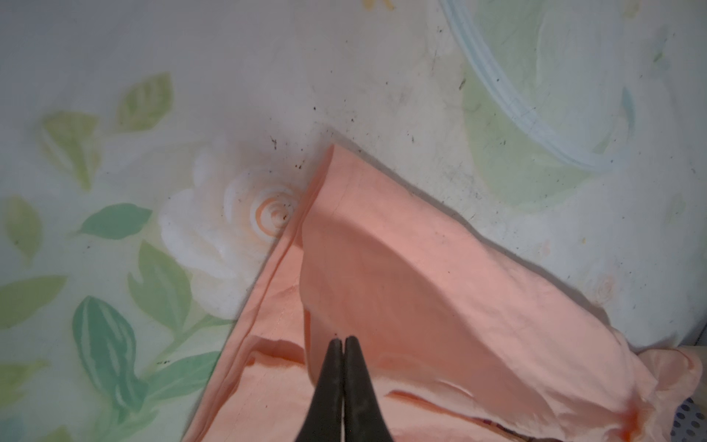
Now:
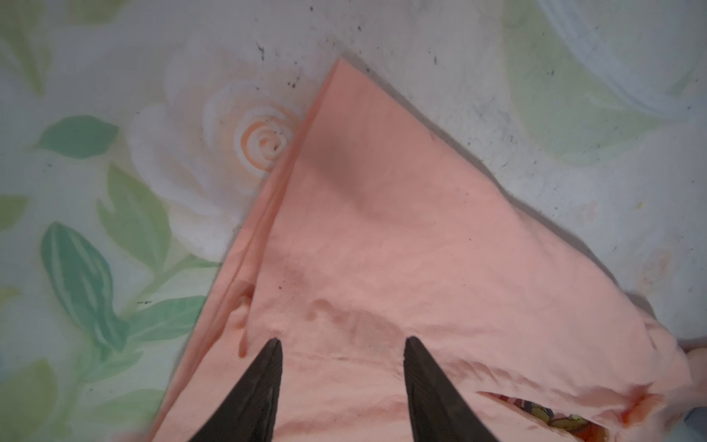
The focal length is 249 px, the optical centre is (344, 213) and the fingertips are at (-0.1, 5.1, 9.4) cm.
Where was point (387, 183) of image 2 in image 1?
[379, 234]
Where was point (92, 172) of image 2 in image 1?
[126, 249]
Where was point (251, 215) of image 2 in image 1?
[262, 275]
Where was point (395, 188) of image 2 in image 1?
[386, 237]
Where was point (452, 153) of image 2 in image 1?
[430, 206]
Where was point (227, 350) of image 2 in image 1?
[239, 402]
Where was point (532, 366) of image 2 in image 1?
[529, 390]
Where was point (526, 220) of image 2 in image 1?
[492, 252]
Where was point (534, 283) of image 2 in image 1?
[510, 309]
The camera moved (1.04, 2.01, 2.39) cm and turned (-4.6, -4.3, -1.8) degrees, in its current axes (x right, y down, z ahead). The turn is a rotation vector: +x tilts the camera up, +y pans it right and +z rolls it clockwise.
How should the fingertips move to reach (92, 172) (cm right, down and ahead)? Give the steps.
In image 1: (126, 249)
Lens distortion: small
With the camera's turn undone = (126, 249) rotated by (4.6, 4.3, 1.8) degrees = (158, 221)
Disparity in x = 158 - 92 = 66 px
Pixels from centre = 158 - 344 = -186 px
Depth = (focal length · move right - pixels from centre · move ahead) / disparity = (249 · 1.04 - (-186) · 2.39) / 66 = (258.96 - (-444.54)) / 66 = 703.5 / 66 = 10.7 cm
Right of the camera ≈ -10.9 cm
Down from the camera ≈ -1.6 cm
From the fingertips = (right, down, depth) - fingertips = (-10.9, -1.6, 10.7) - (-0.1, 5.1, 9.4) = (-10.8, -6.7, 1.3) cm
Would closing now pinch that exact spot? no
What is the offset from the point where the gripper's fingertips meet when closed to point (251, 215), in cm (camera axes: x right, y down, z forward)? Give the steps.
In image 1: (262, 275)
Lens distortion: small, but non-square pixels can throw off triangulation
Depth ≈ 12.9 cm
Right of the camera = (x - centre x) · depth / focal length = (251 - 344) · 12.9 / 249 = -4.8 cm
Down from the camera = (y - centre y) · depth / focal length = (215 - 213) · 12.9 / 249 = 0.1 cm
From the fingertips = (right, down, depth) - fingertips = (-4.8, 0.1, 12.9) - (-0.1, 5.1, 9.4) = (-4.7, -5.0, 3.5) cm
Would closing now pinch that exact spot? no
